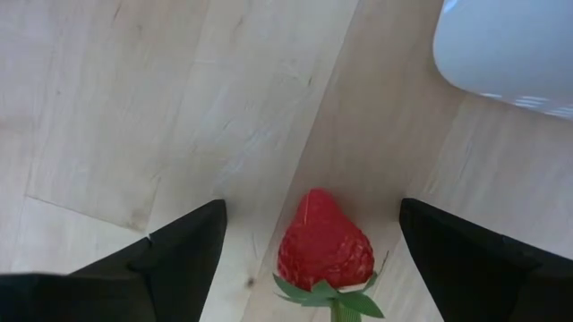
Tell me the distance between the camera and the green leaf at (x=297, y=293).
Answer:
~3.4 inches
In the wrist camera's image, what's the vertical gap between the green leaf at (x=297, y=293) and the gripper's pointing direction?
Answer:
down 0.4 inches
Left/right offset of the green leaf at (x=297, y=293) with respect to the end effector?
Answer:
left 0.3 inches
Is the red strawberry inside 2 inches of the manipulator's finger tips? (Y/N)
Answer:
Y
